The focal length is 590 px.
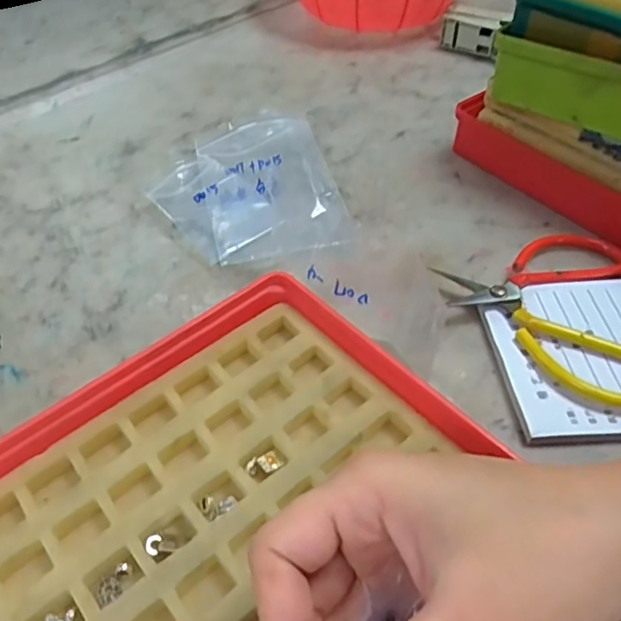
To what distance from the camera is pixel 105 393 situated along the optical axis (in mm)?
274

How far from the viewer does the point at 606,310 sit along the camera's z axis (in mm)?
338

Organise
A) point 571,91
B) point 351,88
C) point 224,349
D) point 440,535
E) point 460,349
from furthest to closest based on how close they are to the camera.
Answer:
point 351,88, point 571,91, point 460,349, point 224,349, point 440,535

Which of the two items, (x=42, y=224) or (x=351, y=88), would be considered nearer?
(x=42, y=224)

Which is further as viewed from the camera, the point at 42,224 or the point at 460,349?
the point at 42,224

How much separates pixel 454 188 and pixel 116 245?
0.235 m

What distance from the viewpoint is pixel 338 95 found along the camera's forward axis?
0.506 m

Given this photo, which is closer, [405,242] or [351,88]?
[405,242]

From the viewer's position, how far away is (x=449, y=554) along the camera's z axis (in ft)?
0.541

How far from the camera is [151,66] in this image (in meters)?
0.536

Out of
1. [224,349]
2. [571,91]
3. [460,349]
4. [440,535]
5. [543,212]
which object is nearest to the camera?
[440,535]

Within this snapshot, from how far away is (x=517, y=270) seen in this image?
1.177 ft

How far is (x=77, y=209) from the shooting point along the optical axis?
398mm

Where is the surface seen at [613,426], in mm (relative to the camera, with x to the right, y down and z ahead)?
(141, 54, 289)

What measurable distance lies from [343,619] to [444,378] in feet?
0.504

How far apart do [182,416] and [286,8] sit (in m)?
0.511

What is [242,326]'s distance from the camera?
0.304m

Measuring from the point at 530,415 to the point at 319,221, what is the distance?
0.179 metres

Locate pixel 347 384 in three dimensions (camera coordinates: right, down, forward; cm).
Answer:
(1.8, 3.5, 28.9)

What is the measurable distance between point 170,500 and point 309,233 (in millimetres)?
198

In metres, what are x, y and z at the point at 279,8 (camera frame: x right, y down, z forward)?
(-0.033, -0.323, 0.622)

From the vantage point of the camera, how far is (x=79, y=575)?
22.3cm

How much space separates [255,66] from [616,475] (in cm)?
46.7
